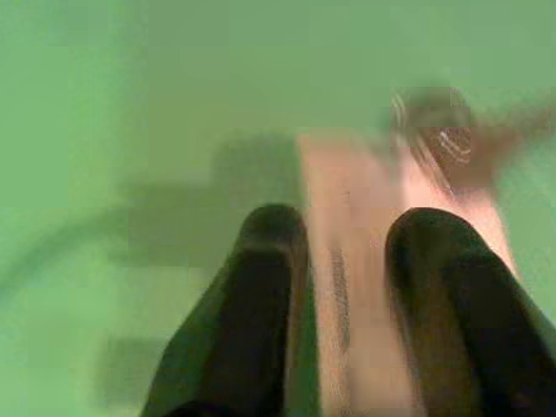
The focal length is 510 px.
Determine the distance from the surface at x=468, y=77 to the blurred key at x=461, y=131. Use cm. Digits only.
1.7

Estimate the true distance between the surface at x=235, y=143 and the surface at x=108, y=197. Use cm. Digits only.
3.5

Is the separation between the surface at x=108, y=197 and the camera under 8.9 centimeters?
No.

